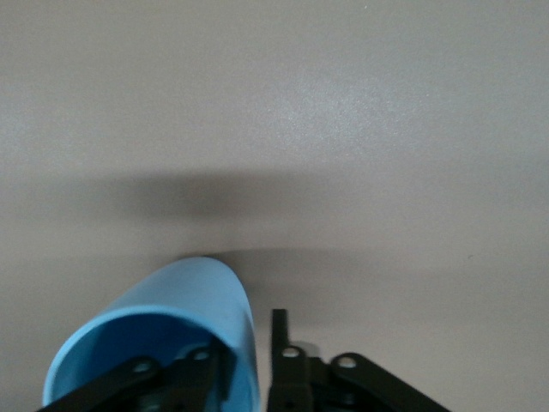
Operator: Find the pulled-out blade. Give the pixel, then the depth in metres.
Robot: I don't see the pulled-out blade anywhere in the frame.
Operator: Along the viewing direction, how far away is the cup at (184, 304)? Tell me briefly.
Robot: About 0.132 m.
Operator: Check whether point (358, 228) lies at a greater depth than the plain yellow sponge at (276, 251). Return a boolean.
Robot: The camera can't see the plain yellow sponge from here.
